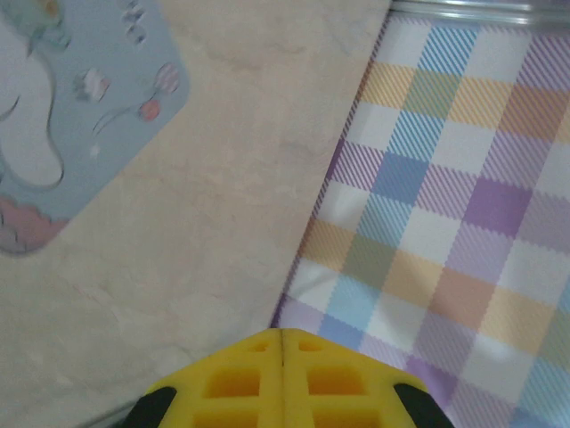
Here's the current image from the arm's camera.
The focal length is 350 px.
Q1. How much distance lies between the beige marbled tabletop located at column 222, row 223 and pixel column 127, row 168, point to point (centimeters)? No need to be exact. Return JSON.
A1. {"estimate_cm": 16}

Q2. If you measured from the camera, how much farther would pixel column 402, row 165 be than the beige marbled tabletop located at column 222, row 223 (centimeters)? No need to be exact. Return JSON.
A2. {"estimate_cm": 27}

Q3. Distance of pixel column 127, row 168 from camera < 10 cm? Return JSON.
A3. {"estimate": false}

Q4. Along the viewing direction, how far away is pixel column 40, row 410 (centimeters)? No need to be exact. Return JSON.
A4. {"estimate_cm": 28}

